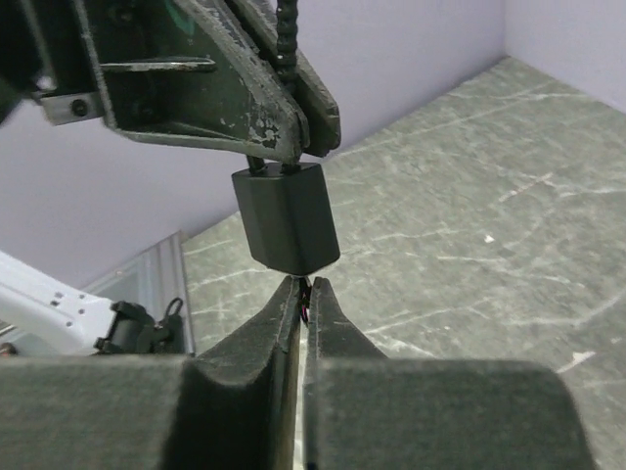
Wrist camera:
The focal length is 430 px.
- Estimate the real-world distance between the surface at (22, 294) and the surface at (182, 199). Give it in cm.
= 36.6
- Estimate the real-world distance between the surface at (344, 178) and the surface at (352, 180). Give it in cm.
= 1.8
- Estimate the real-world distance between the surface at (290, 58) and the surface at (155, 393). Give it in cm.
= 9.6
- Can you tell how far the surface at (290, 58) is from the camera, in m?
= 0.109
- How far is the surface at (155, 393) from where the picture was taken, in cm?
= 3.3
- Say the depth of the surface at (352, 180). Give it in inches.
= 28.5
